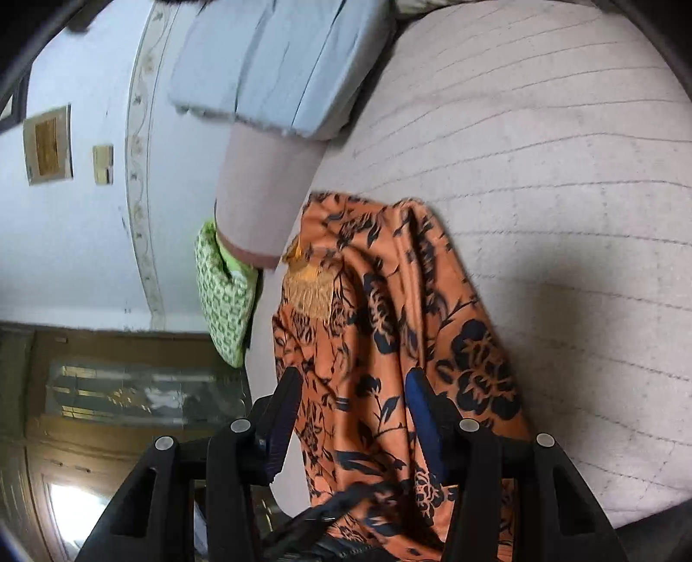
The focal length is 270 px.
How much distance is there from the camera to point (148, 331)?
4.056 feet

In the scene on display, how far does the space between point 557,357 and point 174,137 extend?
0.989m

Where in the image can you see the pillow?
(277, 61)

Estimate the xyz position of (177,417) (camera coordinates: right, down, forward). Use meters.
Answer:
(-0.943, 0.618, 1.151)

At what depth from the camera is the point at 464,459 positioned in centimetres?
6.1

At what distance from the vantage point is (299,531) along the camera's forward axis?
0.146 m

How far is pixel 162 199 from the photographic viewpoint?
0.757 metres

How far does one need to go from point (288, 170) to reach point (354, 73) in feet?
0.950

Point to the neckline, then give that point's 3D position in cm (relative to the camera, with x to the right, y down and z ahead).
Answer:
(309, 285), at (-6.6, -3.0, 44.2)

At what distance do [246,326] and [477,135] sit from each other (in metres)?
0.896

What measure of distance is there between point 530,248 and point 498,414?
10.0 cm

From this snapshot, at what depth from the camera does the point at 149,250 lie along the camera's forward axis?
0.914 metres

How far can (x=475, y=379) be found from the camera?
15.7 cm

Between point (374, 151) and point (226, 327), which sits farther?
point (226, 327)

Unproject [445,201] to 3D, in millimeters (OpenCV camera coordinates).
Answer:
(74, -79, 188)

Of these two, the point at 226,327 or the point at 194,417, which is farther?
the point at 194,417

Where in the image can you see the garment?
[389, 324]

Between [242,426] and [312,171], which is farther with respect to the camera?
[312,171]

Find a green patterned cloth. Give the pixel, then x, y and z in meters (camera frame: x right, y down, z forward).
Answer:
(223,294), at (-0.398, -0.030, 0.781)

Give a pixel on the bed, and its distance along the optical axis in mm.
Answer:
(541, 173), 112 mm

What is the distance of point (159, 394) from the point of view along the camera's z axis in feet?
3.779

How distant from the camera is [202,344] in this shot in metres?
1.398
